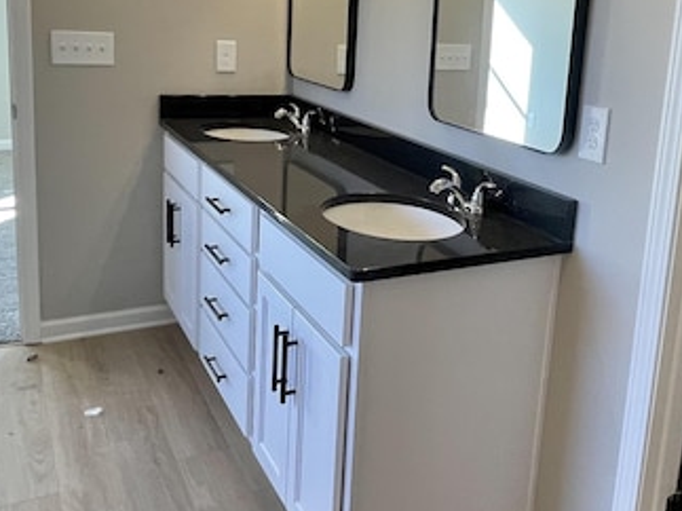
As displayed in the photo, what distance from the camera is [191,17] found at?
2.78m

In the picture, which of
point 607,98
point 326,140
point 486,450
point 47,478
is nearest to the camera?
point 607,98

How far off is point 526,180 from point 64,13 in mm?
1868

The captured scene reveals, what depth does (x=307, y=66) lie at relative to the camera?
9.13 ft

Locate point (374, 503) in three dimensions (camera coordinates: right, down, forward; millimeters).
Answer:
(79, 508, 1554)

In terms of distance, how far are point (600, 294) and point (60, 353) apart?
7.07 feet

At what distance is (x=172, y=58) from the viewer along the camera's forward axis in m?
2.81

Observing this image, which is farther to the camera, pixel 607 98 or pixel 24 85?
pixel 24 85

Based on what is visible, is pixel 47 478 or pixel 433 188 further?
pixel 47 478

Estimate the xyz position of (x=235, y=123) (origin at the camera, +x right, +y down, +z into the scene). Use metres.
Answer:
(-0.42, -0.55, 2.89)

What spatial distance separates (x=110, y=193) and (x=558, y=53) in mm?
1985

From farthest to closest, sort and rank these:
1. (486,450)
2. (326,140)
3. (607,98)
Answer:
(326,140), (486,450), (607,98)

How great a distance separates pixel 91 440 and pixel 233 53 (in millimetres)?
1518

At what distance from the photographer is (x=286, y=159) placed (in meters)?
2.24

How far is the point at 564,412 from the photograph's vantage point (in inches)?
64.3

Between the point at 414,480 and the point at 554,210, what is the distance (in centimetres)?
66

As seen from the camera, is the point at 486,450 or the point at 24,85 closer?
the point at 486,450

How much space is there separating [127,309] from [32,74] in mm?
1004

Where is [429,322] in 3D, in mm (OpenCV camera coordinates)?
(187, 132, 1467)

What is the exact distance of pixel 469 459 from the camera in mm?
1637

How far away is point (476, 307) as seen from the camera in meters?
1.51

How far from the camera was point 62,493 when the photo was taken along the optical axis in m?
2.12

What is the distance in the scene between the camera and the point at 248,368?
2.06 m
